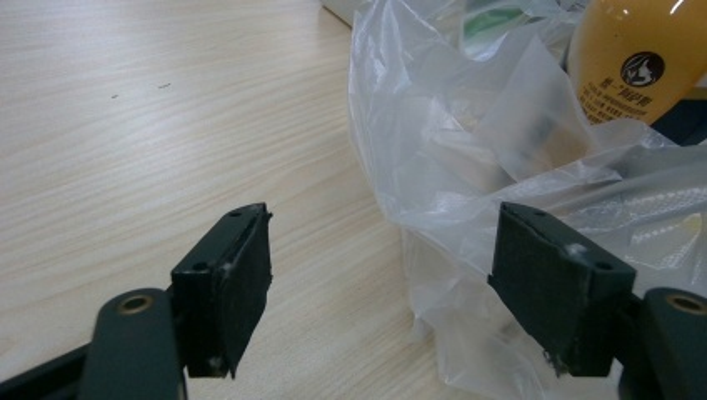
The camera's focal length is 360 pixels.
Which of the two, pixel (599, 287) or pixel (152, 64), is further from the camera?
Answer:
pixel (152, 64)
Give the depth of pixel (49, 177) relative to the camera.
Answer:
~7.8 inches
What's the depth of pixel (105, 260) in this frame?
Answer:
~6.7 inches
Distance, pixel (64, 107) to pixel (152, 64)?
Answer:
~2.8 inches
Compute the depth of pixel (656, 325) in camera coordinates.
Answer:
~2.2 inches
Looking at this photo, is pixel (356, 272) or pixel (64, 107) farther from where the picture was taken?
Answer:
pixel (64, 107)
Distance of pixel (49, 177) relative to pixel (105, 260)?
Answer:
~2.8 inches
